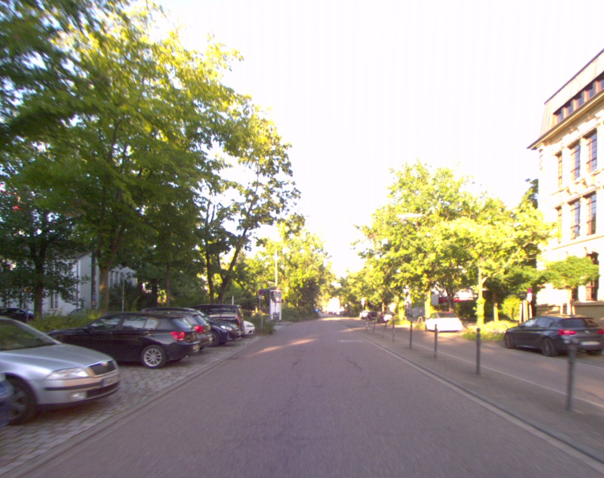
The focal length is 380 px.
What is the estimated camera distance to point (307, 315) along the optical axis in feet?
207

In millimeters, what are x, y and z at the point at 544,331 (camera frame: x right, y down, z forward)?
(8600, 3269, 12954)

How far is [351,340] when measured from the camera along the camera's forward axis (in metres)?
18.0

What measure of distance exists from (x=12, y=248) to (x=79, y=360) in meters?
18.3

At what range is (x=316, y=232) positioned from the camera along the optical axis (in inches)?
2335

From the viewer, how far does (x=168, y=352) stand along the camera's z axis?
30.9 feet

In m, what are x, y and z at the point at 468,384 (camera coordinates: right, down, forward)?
(3.43, 2.97, 7.34)

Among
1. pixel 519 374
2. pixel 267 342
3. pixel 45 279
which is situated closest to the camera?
pixel 519 374

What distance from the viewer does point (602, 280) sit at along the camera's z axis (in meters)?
26.4

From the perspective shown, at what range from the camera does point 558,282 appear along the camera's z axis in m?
22.8

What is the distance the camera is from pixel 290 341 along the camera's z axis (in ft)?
61.8

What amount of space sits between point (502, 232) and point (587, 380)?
14.0 meters

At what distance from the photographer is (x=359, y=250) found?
104 feet

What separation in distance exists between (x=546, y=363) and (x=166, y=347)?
11.2 m

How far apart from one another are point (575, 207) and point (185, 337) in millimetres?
32802

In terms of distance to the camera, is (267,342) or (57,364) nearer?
(57,364)

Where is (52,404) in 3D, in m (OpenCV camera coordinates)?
(-3.30, 2.19, 4.84)

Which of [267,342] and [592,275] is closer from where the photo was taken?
[267,342]

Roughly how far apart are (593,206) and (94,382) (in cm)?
3455

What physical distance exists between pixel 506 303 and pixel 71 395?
145ft

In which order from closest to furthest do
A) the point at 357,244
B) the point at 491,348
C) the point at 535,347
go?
1. the point at 535,347
2. the point at 491,348
3. the point at 357,244

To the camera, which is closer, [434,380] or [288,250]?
[434,380]

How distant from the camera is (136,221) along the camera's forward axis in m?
14.9
